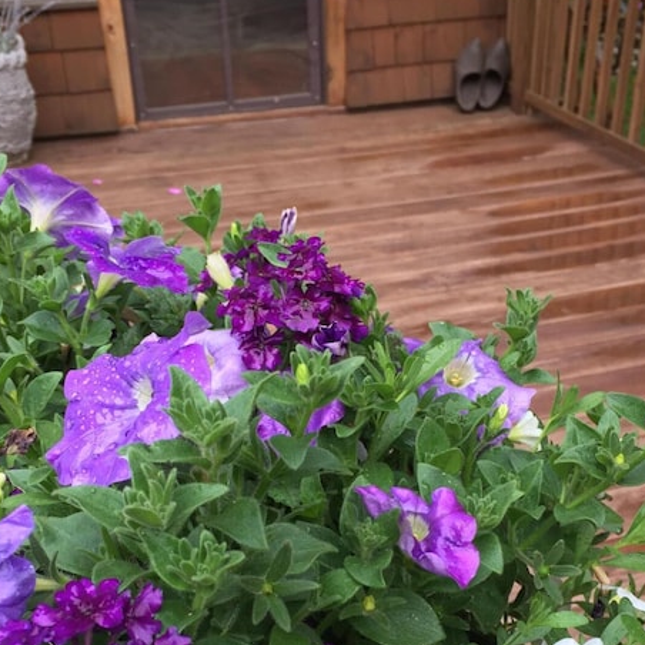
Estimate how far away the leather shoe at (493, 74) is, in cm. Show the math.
Opposite edges: (500, 37), (489, 110)
True size across the line of sight ≈ 34.8 cm
Size in the image = √((500 − 489)² + (110 − 37)²) = 74 px
Focal length ≈ 1020 px
Depth = focal length × true size / size in the image = 1020 × 34.8 / 74 = 479.7 cm
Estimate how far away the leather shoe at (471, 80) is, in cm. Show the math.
Opposite edges: (475, 38), (466, 113)
True size across the line of sight ≈ 35.6 cm
Size in the image = √((475 − 466)² + (113 − 38)²) = 76 px
Depth = focal length × true size / size in the image = 1020 × 35.6 / 76 = 477.8 cm
